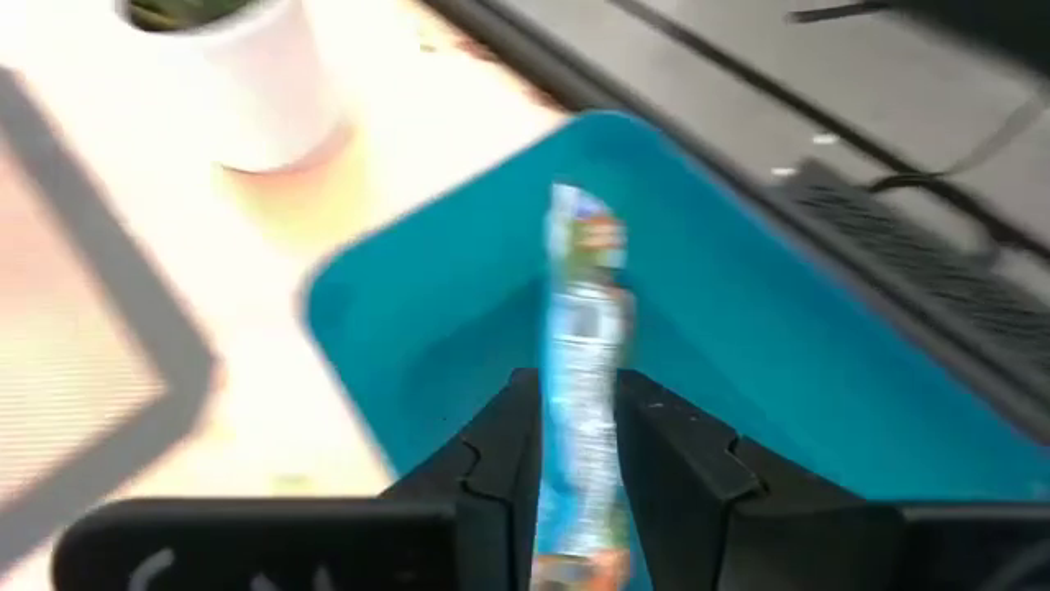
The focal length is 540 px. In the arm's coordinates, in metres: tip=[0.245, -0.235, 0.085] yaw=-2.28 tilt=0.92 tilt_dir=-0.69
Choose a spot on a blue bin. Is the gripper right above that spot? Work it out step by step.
Blue bin: at (760, 339)
Spot straight below the gripper: (565, 488)
Error right in the picture ≈ 0.073 m
Error up in the picture ≈ 0.050 m
Picture right, in the arm's axes = (cos(yaw), sin(yaw)) = (cos(-2.28), sin(-2.28)) = (-0.651, -0.759)
Picture up, in the arm's axes = (-sin(yaw), cos(yaw)) = (0.759, -0.651)
Move = error right × picture right + error up × picture up = 0.073 × (-0.651, -0.759) + 0.050 × (0.759, -0.651) = (-0.010, -0.088) m
Target = tip + move = (0.245, -0.235) + (-0.010, -0.088) = (0.235, -0.323) m
Length of the move = √((-0.010)² + (-0.088)²) = 0.089 m
Lined up (within 0.02 m)? 0.089 ≥ 0.02, so no
